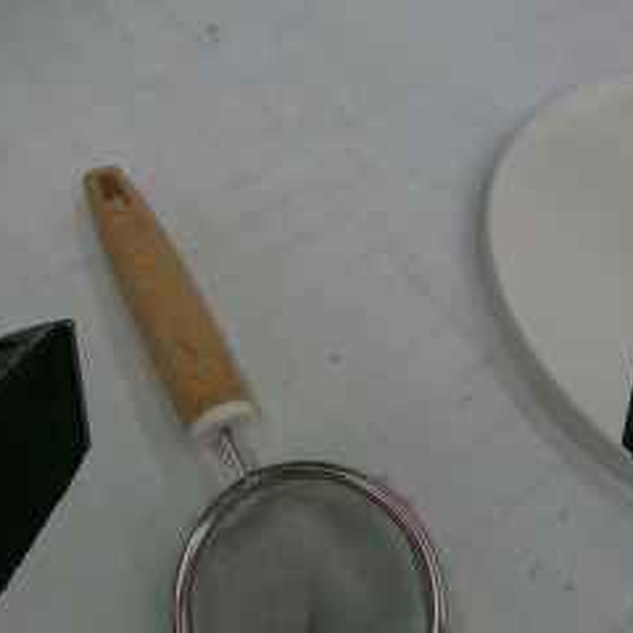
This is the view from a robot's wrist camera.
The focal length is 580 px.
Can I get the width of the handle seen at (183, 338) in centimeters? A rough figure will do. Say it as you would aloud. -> two centimetres
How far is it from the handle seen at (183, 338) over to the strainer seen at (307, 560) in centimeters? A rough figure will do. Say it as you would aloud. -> seven centimetres
